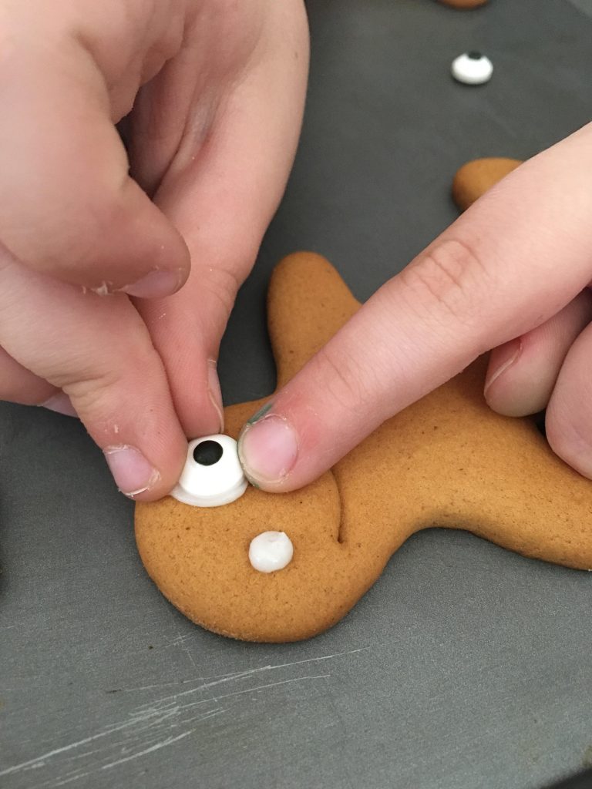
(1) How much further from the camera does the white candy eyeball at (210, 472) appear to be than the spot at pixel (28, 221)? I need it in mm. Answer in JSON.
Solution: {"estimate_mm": 35}
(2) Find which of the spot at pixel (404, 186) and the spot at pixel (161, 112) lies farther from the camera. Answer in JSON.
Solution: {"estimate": "spot at pixel (404, 186)"}
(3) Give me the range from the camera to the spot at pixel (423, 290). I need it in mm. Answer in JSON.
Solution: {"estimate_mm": 155}
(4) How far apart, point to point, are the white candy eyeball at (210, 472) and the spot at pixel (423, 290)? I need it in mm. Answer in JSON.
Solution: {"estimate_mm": 43}
